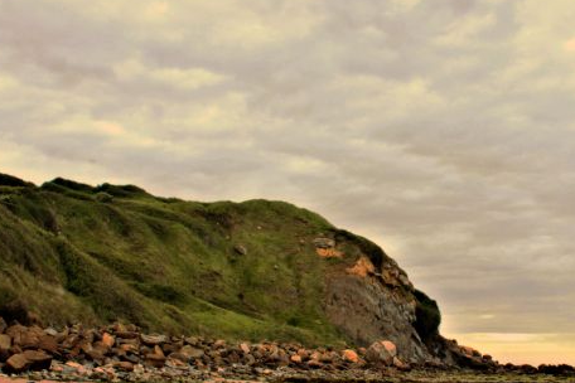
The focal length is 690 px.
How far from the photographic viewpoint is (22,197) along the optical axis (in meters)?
77.4

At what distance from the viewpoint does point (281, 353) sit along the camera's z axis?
61111mm

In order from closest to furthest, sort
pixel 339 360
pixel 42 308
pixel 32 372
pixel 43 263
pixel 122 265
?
pixel 32 372, pixel 42 308, pixel 43 263, pixel 339 360, pixel 122 265

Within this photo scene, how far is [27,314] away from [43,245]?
734 inches

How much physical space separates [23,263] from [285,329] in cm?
3257

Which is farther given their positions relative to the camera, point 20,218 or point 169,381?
point 20,218

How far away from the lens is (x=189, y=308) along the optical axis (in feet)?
244

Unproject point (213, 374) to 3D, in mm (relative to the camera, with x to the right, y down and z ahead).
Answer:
(-4462, 11207, 42299)

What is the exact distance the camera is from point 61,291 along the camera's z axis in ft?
178

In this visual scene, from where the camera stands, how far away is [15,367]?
101 ft

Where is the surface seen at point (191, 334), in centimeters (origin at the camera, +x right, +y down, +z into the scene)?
(-859, 1285, 6234)

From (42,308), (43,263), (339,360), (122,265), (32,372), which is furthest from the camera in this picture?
(122,265)

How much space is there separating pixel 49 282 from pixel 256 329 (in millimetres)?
24524

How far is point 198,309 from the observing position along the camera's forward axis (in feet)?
246

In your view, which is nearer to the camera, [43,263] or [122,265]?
[43,263]

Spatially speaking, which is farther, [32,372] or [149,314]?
[149,314]

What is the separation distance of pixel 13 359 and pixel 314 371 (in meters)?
29.7

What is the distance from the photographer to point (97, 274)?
2402 inches

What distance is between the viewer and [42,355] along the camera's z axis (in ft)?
106

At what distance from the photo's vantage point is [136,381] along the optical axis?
33066 mm

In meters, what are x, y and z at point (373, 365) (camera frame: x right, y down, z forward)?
(9.12, 18.39, 71.80)

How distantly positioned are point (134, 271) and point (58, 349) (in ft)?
143

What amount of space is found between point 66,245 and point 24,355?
33.4 m
